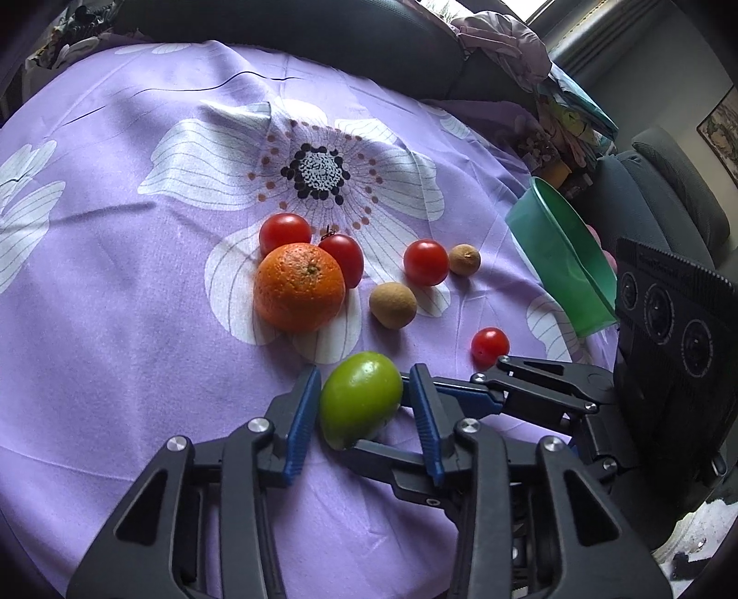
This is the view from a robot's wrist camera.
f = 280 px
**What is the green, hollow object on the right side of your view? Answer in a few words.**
A green plastic container

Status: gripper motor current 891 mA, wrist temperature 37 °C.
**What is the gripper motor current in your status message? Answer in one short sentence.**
The gripper motor current is 891 mA.

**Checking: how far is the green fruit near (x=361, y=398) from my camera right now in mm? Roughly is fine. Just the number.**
103

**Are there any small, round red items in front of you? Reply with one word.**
Yes

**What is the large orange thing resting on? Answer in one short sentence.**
The orange fruit is resting on a purple cloth with white flowers.

